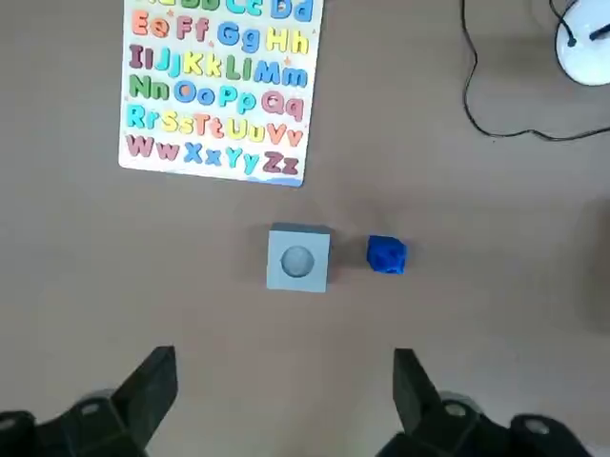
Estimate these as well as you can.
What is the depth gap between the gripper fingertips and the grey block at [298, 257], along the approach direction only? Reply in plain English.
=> About 405 millimeters, forward only.
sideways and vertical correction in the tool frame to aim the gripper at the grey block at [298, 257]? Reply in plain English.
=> The gripper should go 11 millimeters to the left and 37 millimeters down.
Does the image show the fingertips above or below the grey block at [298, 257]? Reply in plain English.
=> The fingertips appear below the grey block at [298, 257] in the image.
